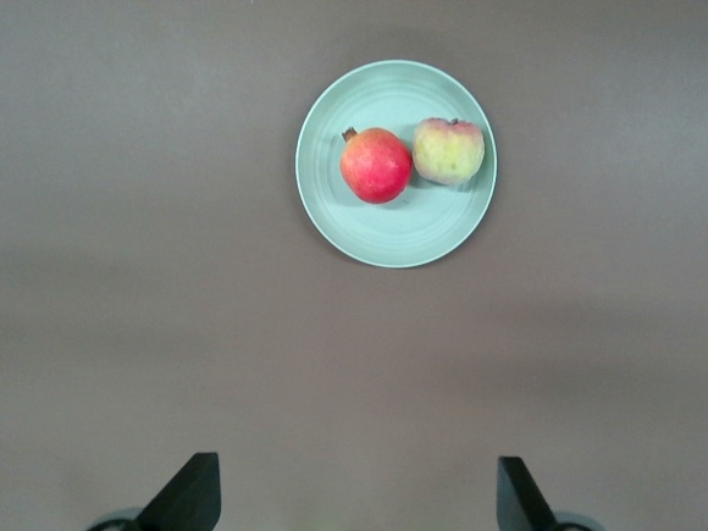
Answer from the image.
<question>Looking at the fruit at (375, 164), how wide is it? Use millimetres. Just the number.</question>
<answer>74</answer>
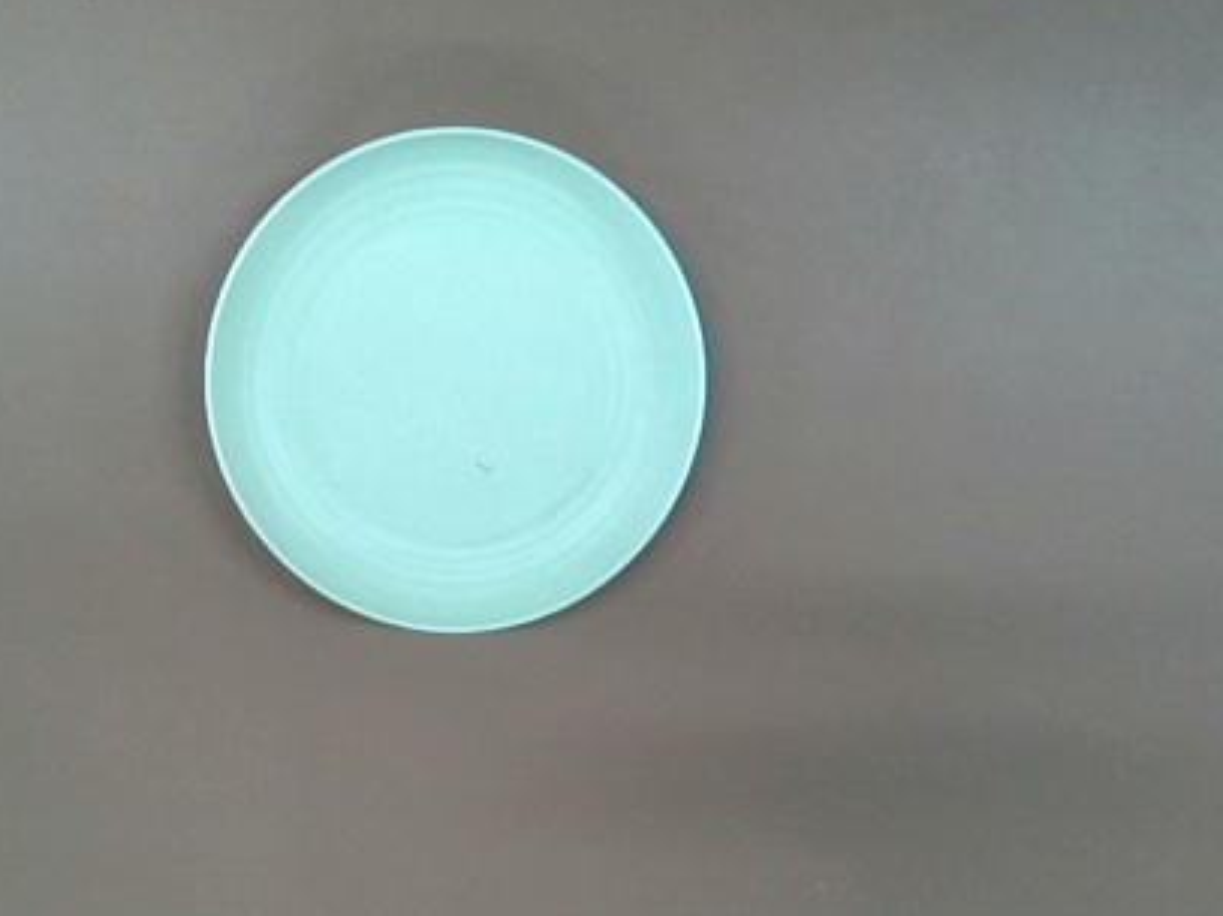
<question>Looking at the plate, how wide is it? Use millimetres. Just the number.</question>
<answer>226</answer>
